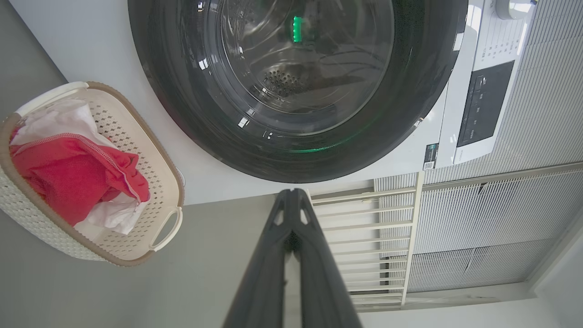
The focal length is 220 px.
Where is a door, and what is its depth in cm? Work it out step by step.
Position in the image: (410, 114)
Edge pixels: (154, 91), (442, 91)
Span in pixels = 442 − 154 = 288 px
True span ≈ 46.4 cm
Depth = focal length × true span / span in pixels = 220 × 46.4 / 288 = 35.4 cm
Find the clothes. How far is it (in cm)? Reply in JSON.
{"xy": [69, 178], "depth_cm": 32.2}
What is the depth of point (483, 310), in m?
2.113
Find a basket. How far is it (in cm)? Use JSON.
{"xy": [168, 182], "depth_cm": 49.3}
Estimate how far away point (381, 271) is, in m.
2.196
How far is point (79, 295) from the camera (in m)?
0.376
